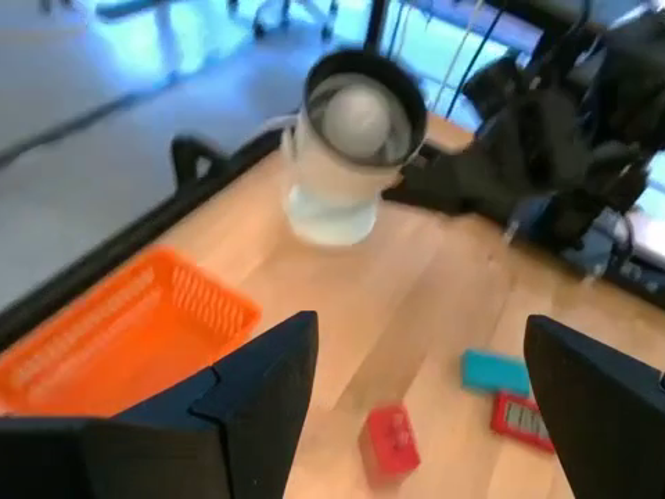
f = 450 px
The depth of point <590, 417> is 7.3 cm.
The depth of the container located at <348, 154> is 39.1 cm.
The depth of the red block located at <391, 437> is 30.9 cm.
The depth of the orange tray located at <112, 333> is 37.8 cm.
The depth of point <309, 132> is 35.9 cm.
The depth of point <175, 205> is 49.0 cm.
